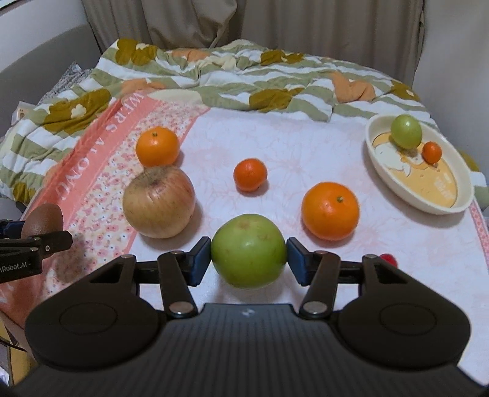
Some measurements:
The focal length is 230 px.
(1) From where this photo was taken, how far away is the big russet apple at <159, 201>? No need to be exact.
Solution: I'd estimate 18 centimeters.
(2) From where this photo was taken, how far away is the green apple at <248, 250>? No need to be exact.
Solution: I'd estimate 12 centimeters.
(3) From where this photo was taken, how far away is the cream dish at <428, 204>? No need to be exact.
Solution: I'd estimate 20 centimeters.
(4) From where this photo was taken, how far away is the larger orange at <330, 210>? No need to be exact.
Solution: I'd estimate 19 centimeters.
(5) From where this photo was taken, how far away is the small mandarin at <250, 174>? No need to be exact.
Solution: I'd estimate 24 centimeters.
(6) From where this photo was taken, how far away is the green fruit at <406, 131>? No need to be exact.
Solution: I'd estimate 27 centimeters.
